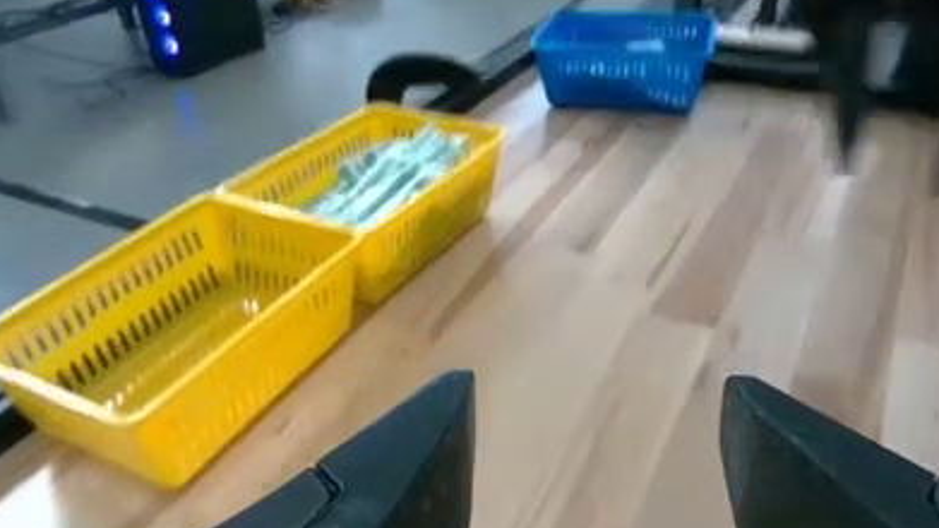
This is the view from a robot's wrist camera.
How wide should I open the fingers to get around the blue bin at column 618, row 56? Reply in plain English.
Answer: Looks like 0.139 m.
Distance of the yellow bin at column 154, row 349 from the lens? Reply in plain English.
Answer: Estimated at 0.412 m.
